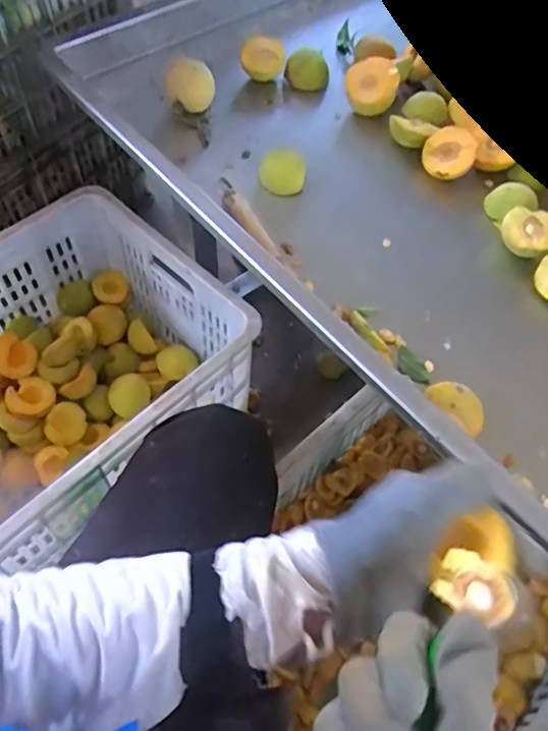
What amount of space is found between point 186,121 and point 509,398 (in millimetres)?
504

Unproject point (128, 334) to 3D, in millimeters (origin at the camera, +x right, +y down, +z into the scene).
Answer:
(-222, -48, 901)

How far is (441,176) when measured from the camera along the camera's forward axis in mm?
683

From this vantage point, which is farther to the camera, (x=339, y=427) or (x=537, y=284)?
(x=339, y=427)

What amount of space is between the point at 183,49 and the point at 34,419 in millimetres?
573

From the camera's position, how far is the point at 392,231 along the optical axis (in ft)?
2.150

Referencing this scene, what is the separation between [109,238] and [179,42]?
0.305 meters

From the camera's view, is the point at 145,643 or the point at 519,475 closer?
the point at 145,643

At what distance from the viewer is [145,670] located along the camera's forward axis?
0.966 ft

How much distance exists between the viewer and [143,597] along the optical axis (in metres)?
0.300

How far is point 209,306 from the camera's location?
0.809 metres

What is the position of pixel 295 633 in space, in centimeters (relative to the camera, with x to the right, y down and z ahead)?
(1.1, 14.0, 30.6)

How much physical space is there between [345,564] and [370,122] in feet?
2.009

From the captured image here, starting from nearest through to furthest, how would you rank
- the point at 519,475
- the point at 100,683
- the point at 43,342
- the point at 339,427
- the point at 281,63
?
the point at 100,683
the point at 519,475
the point at 339,427
the point at 281,63
the point at 43,342

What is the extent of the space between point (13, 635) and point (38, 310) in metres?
0.705

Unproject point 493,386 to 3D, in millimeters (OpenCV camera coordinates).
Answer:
(208, 20, 558)

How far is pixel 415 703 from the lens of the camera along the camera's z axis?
0.859 feet

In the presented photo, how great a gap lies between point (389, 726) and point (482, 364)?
0.382 metres

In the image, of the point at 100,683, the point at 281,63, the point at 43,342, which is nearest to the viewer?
the point at 100,683

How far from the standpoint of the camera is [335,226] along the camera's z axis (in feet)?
2.158

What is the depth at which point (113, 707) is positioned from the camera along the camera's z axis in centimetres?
29.3

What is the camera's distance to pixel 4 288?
2.769ft

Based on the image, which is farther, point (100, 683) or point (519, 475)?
point (519, 475)
